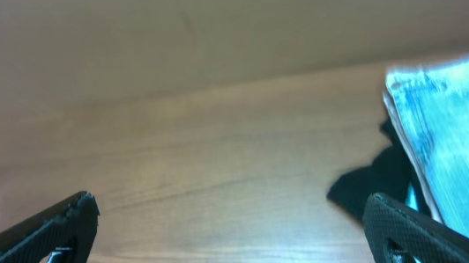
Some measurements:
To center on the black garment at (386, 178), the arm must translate right.
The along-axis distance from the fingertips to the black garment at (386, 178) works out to 28.8 cm.
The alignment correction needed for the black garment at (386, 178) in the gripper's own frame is 24.4 cm right and 22.2 cm down.
